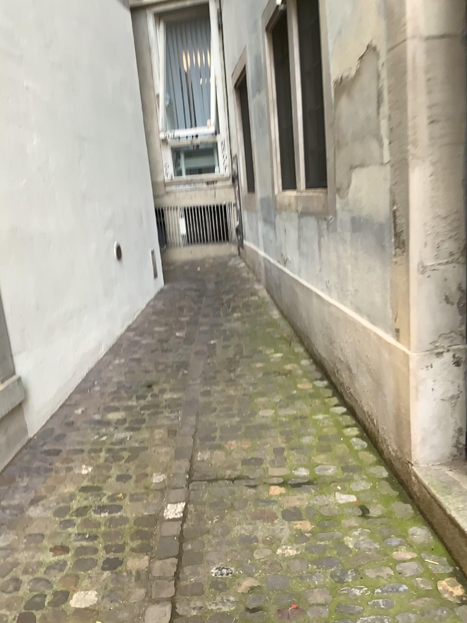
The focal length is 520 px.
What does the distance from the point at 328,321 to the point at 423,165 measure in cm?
138

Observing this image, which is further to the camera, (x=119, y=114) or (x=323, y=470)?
(x=119, y=114)

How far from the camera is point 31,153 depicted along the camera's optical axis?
3.03 metres

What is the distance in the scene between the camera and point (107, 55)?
4.66 m

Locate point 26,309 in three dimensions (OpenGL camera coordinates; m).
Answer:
(-1.15, -0.02, -2.88)

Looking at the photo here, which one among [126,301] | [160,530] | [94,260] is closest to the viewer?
[160,530]

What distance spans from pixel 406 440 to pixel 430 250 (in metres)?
0.80

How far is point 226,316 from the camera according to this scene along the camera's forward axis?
15.0 feet

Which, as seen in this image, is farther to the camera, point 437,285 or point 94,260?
point 94,260

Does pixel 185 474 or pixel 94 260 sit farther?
pixel 94 260

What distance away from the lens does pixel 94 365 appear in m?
3.74

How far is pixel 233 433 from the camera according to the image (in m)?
2.73

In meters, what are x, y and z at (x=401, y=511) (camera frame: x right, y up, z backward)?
(0.68, -0.83, -2.07)

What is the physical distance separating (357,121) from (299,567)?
183 centimetres

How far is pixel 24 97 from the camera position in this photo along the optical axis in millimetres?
2986

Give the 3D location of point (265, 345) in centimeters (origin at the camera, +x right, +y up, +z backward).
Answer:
(24, -31, -387)

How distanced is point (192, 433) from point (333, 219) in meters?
1.40

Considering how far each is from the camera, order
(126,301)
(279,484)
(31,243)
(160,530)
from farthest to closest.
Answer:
(126,301)
(31,243)
(279,484)
(160,530)

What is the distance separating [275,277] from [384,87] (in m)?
2.89

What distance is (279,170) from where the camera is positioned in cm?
431

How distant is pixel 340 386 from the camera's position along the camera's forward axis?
10.00 feet

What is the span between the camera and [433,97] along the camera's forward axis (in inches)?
70.6

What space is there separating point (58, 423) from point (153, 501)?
97 centimetres
